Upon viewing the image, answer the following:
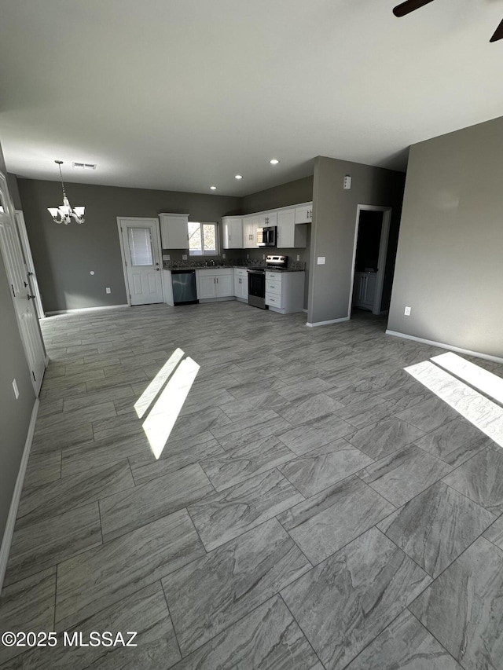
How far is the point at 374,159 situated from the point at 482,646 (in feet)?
18.3

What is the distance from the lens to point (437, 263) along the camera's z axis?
4113mm

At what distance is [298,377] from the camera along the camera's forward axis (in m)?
3.36

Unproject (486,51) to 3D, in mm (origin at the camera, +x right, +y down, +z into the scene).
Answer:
(1775, -2146, 2195)

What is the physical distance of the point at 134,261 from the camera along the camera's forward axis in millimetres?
7199

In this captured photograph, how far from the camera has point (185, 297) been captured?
735 cm

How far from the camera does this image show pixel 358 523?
1.58 m

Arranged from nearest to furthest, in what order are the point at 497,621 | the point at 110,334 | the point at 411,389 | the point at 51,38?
the point at 497,621
the point at 51,38
the point at 411,389
the point at 110,334

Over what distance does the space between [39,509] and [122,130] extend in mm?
3952

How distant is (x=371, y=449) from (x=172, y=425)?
1.61 meters

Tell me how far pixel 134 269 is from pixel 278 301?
3740mm

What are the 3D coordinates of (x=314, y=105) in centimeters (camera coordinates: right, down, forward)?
(64, -233, 294)

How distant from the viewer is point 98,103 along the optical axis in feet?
9.37

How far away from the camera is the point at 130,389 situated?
10.4 feet

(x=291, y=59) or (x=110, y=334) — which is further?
(x=110, y=334)

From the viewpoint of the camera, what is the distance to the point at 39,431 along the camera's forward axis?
7.99ft

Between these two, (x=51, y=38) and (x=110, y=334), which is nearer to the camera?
(x=51, y=38)

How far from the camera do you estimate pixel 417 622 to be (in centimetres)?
116

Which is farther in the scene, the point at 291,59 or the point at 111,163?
the point at 111,163

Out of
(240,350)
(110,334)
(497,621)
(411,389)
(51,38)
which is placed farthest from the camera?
(110,334)

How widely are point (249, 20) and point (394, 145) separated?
3.15m

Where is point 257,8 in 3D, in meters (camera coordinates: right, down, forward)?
(0.04, -1.98, 1.75)

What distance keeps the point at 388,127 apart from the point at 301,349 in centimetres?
297
